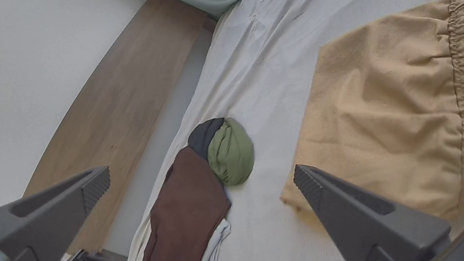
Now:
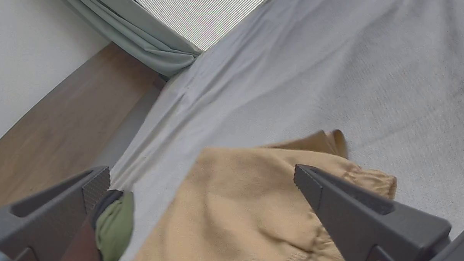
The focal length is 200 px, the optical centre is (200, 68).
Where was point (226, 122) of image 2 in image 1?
[331, 25]
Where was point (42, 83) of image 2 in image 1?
[97, 44]
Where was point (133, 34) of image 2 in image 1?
out of view
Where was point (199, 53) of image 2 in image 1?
out of view
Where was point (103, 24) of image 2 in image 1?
out of view
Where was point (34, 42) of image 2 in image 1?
[78, 8]
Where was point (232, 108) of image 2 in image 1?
[331, 13]
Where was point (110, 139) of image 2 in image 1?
[176, 83]
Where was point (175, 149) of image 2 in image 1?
[274, 65]
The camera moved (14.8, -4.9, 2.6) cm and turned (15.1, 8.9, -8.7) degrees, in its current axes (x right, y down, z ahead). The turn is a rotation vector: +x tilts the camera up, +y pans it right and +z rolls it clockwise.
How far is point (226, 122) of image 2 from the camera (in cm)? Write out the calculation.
Same point in image 1: (331, 25)
Lens distortion: too large to triangulate
Depth ~ 34.2 cm
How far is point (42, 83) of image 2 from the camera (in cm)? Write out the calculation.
Same point in image 1: (97, 44)
Lens distortion: too large to triangulate
Depth ~ 90.0 cm
